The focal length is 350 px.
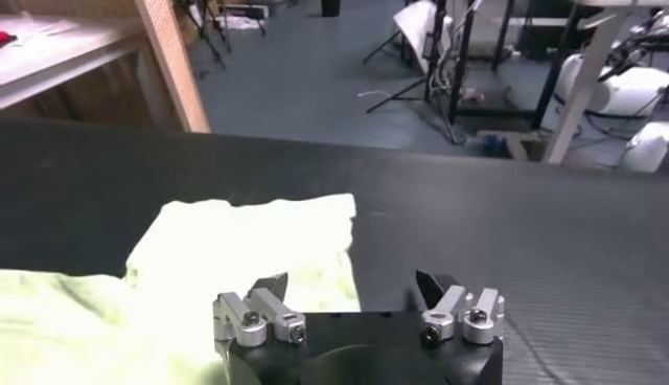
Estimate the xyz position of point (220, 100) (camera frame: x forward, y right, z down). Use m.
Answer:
(2.482, -0.840, -0.705)

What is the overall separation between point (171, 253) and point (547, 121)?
2.29 metres

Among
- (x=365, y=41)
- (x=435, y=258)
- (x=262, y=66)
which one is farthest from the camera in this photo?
(x=365, y=41)

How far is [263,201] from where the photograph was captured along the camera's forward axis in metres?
0.30

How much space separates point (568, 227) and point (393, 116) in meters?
2.00

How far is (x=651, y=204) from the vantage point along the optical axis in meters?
0.28

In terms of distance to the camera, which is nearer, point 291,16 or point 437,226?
point 437,226

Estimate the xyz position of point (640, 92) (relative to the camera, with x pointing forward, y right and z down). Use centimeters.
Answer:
(189.8, 169.0, -58.9)

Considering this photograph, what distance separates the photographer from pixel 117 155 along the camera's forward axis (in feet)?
1.21

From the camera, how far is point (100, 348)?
0.20 meters

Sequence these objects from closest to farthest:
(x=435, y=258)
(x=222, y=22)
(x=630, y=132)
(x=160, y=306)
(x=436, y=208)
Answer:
1. (x=160, y=306)
2. (x=435, y=258)
3. (x=436, y=208)
4. (x=630, y=132)
5. (x=222, y=22)

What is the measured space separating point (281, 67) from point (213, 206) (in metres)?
2.96

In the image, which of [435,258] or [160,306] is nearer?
[160,306]

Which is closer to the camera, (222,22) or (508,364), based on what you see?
(508,364)

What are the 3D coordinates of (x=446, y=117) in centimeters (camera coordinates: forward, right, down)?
(209.4, 67.3, -49.3)

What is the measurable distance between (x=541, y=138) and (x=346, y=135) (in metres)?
1.06

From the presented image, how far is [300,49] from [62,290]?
11.422 feet

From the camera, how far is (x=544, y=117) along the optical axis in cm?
206.9

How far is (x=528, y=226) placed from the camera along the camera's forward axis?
0.883 ft

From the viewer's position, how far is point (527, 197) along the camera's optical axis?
295 mm

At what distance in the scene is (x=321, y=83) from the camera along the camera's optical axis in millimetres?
2683

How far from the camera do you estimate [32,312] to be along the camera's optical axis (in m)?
0.21

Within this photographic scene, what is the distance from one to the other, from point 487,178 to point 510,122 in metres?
2.01
